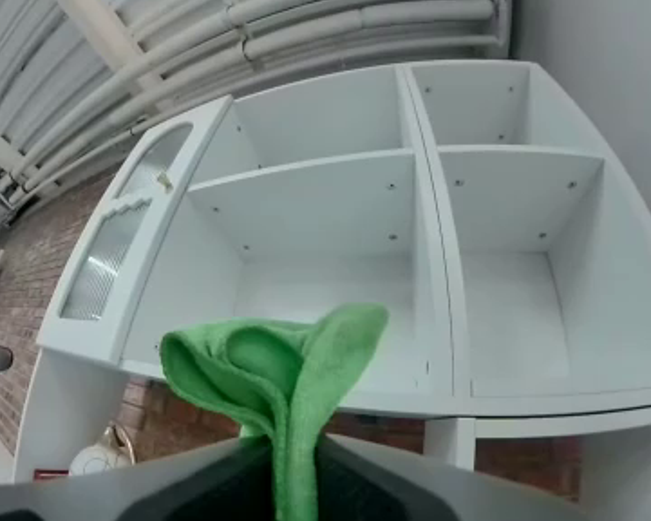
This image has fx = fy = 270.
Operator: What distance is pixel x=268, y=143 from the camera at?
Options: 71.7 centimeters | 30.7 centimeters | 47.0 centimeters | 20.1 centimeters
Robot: 71.7 centimeters
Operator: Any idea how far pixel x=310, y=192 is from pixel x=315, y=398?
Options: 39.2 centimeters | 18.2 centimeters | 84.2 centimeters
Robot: 39.2 centimeters
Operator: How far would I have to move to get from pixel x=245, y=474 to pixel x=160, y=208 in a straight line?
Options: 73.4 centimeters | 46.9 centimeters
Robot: 46.9 centimeters
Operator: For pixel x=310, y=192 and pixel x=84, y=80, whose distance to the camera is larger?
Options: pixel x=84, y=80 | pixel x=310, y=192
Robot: pixel x=84, y=80
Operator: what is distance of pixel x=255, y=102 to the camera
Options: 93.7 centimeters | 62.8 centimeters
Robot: 62.8 centimeters
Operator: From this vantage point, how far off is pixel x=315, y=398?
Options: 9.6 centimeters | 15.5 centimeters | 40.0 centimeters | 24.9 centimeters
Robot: 9.6 centimeters
